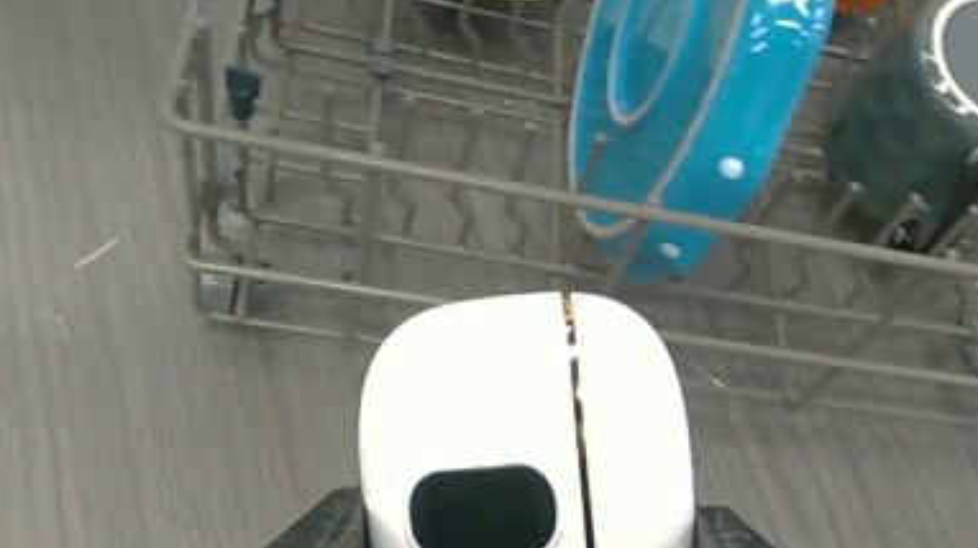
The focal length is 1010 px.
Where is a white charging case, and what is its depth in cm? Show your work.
Location: (526, 457)
Edges: (366, 503), (689, 469)
Size in the image = sqrt((689 - 366)^2 + (503 - 469)^2) = 325 px
Real size ≈ 4.2 cm
Distance from the camera = focal length * real size / size in the image = 1010 * 4.2 / 325 = 13.1 cm
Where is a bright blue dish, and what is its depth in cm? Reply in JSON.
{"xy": [707, 34], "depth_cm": 34.3}
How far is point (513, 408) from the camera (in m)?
0.126
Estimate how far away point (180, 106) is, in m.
0.295
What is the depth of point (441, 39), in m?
0.543
